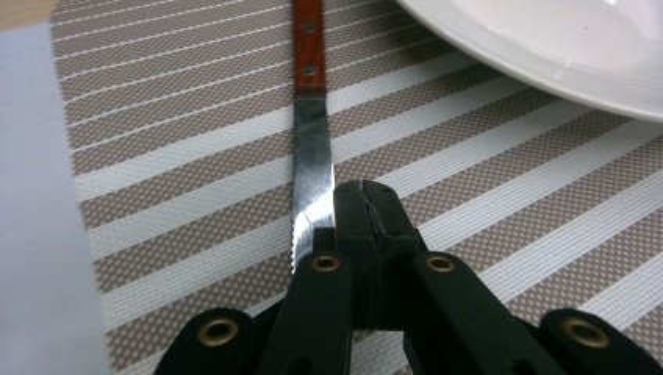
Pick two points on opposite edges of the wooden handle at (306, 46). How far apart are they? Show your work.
True size ≈ 1.3 cm
Endpoints: (294, 46), (322, 46)
Size in the image = 322 − 294 = 28 px
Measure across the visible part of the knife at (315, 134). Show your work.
True size ≈ 1.3 cm
Endpoints: (294, 134), (329, 134)
Size in the image = 329 − 294 = 35 px
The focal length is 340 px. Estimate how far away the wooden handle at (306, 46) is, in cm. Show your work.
Depth = focal length × true size ÷ size in the image = 340 × 1.3 ÷ 28 = 15.8 cm
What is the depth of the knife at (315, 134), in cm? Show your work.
Depth = focal length × true size ÷ size in the image = 340 × 1.3 ÷ 35 = 12.6 cm
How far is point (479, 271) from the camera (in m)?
0.109
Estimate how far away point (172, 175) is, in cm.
12.1
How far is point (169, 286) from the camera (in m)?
0.102
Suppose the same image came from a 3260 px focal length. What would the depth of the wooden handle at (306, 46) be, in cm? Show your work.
Depth = focal length × true size ÷ size in the image = 3260 × 1.3 ÷ 28 = 151.4 cm
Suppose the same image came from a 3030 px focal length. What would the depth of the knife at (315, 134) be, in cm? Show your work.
Depth = focal length × true size ÷ size in the image = 3030 × 1.3 ÷ 35 = 112.5 cm
